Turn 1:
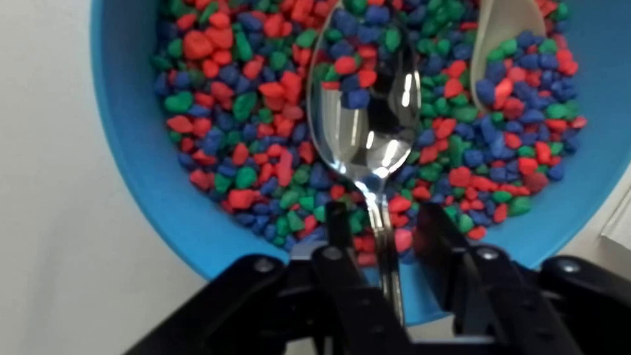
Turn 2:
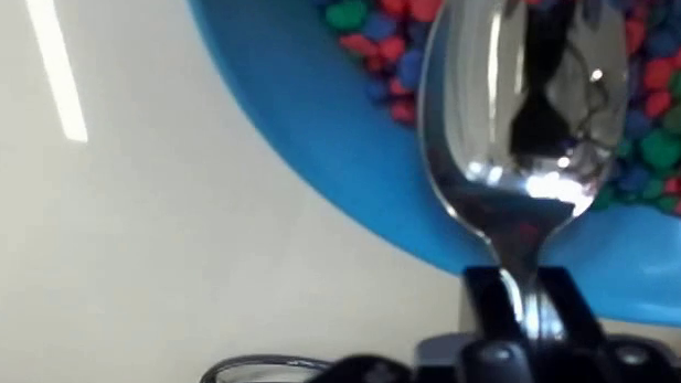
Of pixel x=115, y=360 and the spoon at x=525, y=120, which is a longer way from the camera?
Pixel x=115, y=360.
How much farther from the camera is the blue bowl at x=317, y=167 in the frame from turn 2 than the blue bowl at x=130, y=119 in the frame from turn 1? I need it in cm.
3.4 cm.
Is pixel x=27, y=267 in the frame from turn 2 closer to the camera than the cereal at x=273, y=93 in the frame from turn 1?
No.
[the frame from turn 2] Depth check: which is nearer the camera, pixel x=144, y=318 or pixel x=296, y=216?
Pixel x=296, y=216.
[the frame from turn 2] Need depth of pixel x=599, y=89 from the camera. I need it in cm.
15.4 cm.
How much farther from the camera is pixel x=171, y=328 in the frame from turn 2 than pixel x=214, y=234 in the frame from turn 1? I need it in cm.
27.6 cm.
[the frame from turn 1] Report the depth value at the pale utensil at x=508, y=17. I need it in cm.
16.4 cm.
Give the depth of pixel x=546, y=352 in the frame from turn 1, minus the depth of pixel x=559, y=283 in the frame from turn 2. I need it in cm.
-7.2 cm.
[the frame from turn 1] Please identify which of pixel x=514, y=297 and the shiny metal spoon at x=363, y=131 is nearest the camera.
Pixel x=514, y=297.
